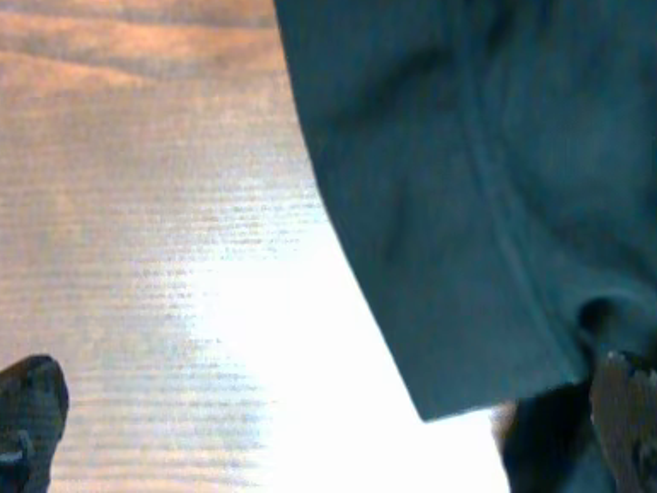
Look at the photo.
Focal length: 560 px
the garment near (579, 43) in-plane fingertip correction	9.1 centimeters to the right; 3.1 centimeters up
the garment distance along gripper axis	13.3 centimeters
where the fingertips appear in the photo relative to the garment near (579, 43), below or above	below
